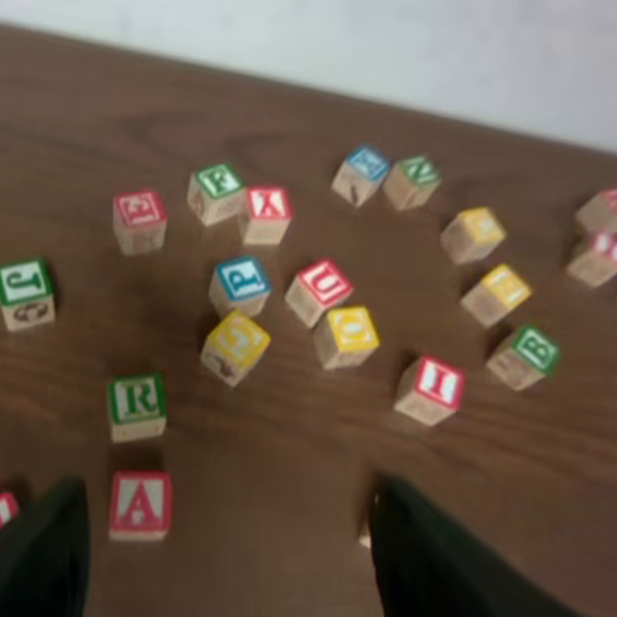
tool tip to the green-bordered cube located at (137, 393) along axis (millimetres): 190
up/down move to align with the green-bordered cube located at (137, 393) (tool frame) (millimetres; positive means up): -109
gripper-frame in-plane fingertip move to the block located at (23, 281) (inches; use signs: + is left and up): [4.8, -2.4]
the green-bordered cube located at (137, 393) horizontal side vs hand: left
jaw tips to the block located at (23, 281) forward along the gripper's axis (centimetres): 23.6
